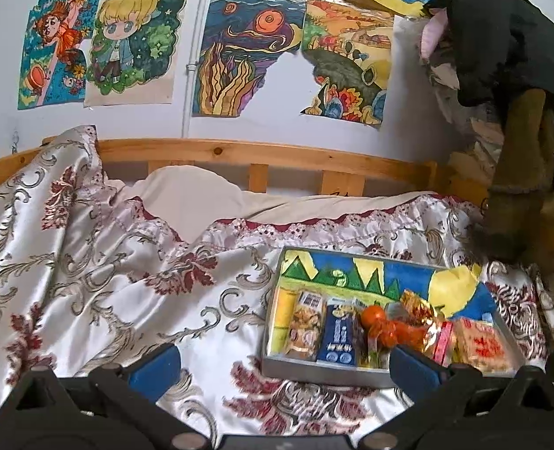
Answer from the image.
**Question:** farther from camera: the surface at 431,334 or the surface at 218,187?
**Answer:** The surface at 218,187

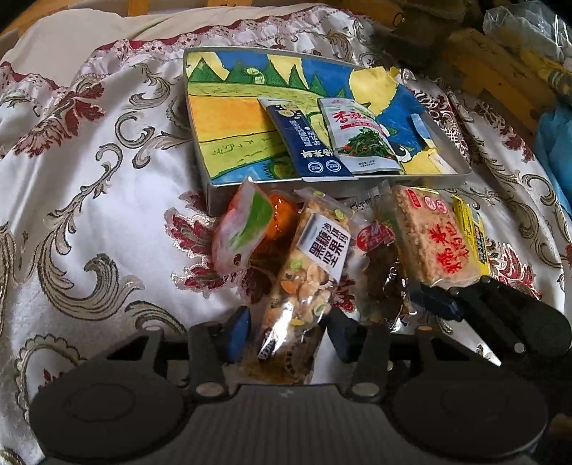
**Question:** farther from camera: the surface at 242,96 or the surface at 126,247?
**Answer:** The surface at 242,96

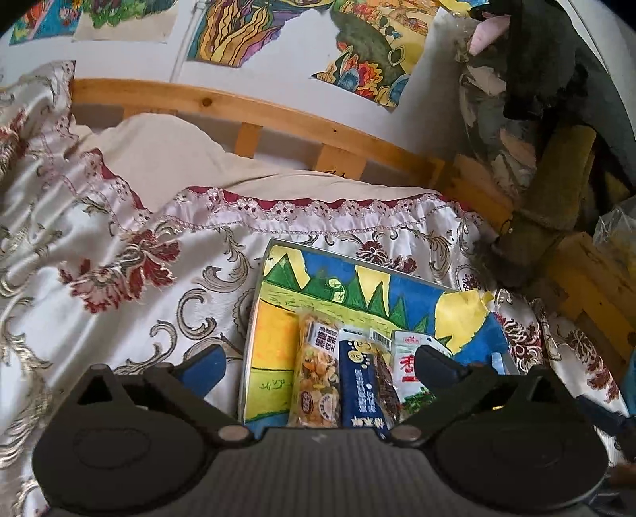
**Question:** farther from camera: the surface at 304,344 or the surface at 130,128?
**Answer:** The surface at 130,128

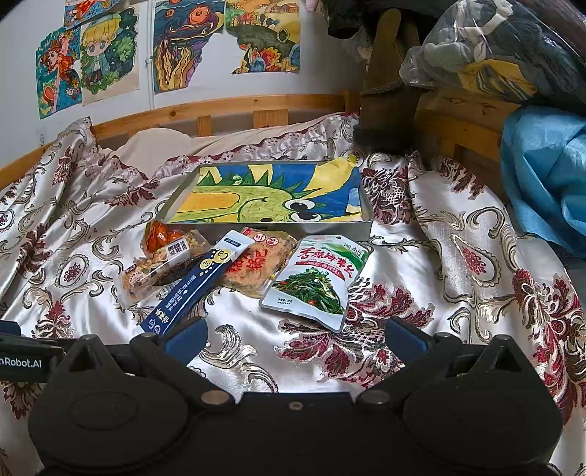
**Question:** farther from camera: the surface at 377,329 or the surface at 145,47?
**Answer:** The surface at 145,47

